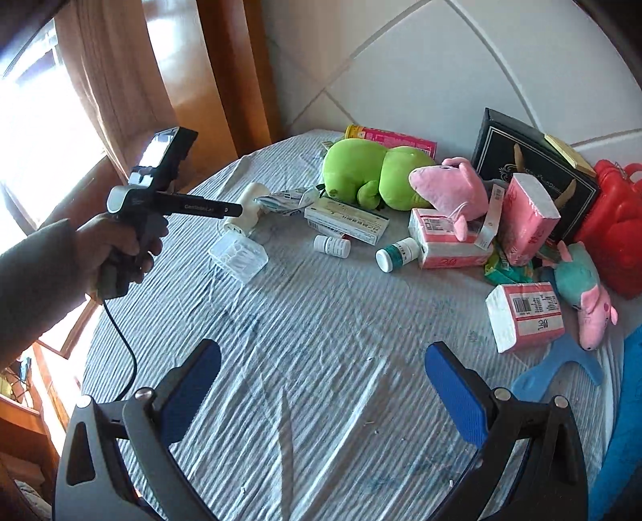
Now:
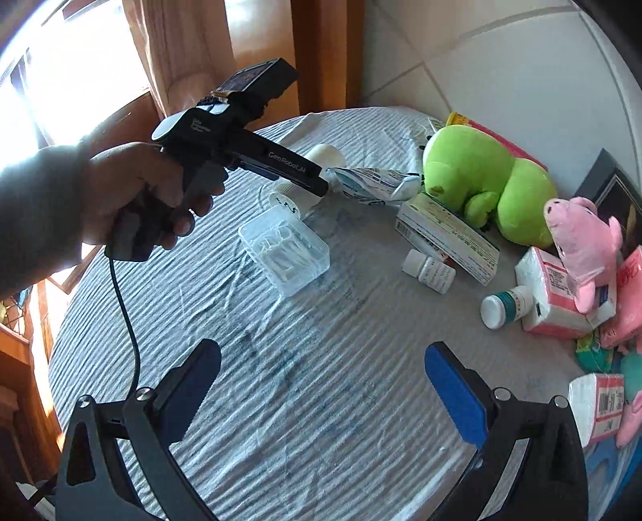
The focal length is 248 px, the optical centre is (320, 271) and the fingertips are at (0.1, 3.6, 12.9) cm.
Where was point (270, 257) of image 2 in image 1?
[232, 264]
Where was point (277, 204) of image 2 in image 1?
[229, 230]
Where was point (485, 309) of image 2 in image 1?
[378, 260]
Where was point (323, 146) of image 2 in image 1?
[253, 183]
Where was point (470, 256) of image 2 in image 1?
[357, 228]
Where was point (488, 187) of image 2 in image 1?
[368, 178]
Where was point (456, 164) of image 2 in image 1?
[340, 170]
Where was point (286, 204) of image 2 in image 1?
[234, 229]
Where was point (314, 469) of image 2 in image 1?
[282, 386]
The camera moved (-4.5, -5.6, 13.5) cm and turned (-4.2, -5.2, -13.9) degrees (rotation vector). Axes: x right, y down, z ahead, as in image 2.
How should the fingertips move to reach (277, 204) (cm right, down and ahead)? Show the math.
In image 1: (229, 230)
Lens distortion: too large to triangulate
Estimated depth ≈ 25.7 cm
Right of the camera ≈ -4.6 cm
Down from the camera ≈ -7.3 cm
Offset = (right, down, depth) - fingertips = (-4.6, -7.3, 25.7) - (0.1, 3.6, 12.9) = (-4.7, -10.9, 12.8) cm
Would the fingertips close on that exact spot? no
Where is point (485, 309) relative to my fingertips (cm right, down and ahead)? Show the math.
In image 1: (378, 260)
Lens distortion: too large to triangulate
Estimated depth ≈ 20.7 cm
Right of the camera ≈ 16.7 cm
Down from the camera ≈ 3.9 cm
Offset = (right, down, depth) - fingertips = (16.7, 3.9, 20.7) - (0.1, 3.6, 12.9) = (16.6, 0.3, 7.8) cm
Would the fingertips close on that exact spot? no
